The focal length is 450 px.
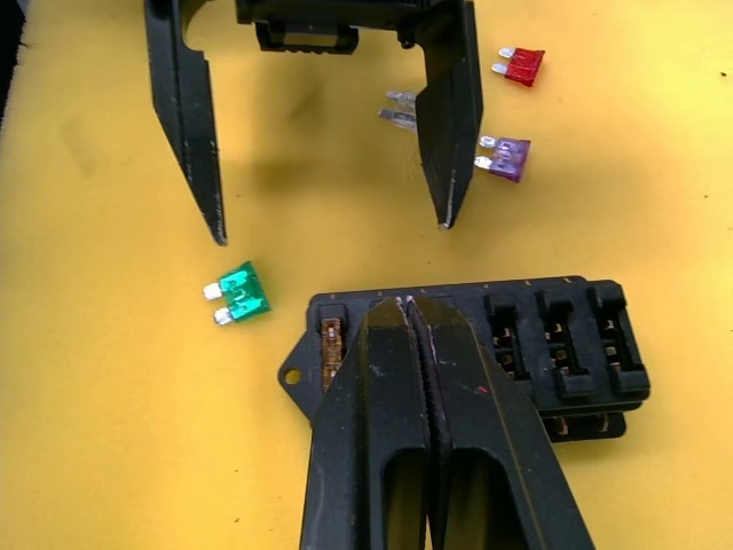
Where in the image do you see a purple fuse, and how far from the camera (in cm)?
[506, 158], 17.1 cm

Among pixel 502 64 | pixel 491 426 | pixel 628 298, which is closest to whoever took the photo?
pixel 491 426

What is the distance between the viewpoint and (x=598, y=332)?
121 mm

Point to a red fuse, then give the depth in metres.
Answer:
[523,67], 0.187 metres

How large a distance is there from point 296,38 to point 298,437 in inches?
5.03

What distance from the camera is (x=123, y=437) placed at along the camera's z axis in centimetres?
13.2

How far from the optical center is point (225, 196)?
0.163 metres

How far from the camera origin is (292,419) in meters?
0.134

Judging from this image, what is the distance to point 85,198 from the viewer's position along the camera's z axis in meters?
0.159

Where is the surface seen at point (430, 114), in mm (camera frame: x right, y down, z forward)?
(23, -54, 151)

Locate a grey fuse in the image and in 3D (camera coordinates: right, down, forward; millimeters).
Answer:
(397,108), at (15, -66, 179)

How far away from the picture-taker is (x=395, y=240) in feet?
0.518

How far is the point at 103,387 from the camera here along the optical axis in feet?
0.448

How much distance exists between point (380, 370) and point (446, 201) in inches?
3.49

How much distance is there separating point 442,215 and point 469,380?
88 mm

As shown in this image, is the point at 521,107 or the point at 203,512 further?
the point at 521,107

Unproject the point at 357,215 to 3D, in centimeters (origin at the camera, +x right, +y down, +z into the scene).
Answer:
(-0.1, -2.1, 16.1)

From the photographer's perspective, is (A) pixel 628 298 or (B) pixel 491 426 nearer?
(B) pixel 491 426

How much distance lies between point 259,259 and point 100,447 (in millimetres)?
73

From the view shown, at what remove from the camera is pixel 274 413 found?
13.5cm
